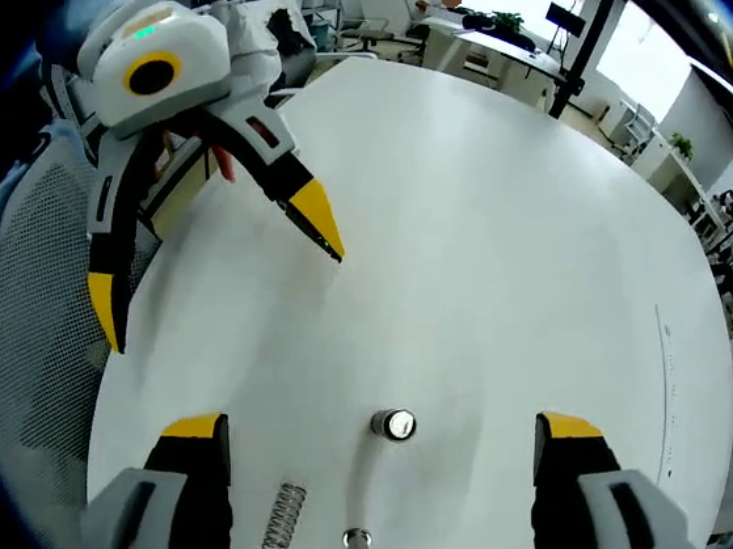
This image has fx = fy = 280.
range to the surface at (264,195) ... 232 millimeters
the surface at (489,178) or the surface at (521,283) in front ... The surface at (521,283)
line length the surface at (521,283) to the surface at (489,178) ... 133 millimeters
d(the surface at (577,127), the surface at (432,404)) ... 3770 millimeters
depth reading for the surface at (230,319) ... 174 millimeters
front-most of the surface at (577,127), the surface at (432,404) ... The surface at (432,404)
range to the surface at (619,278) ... 227 millimeters
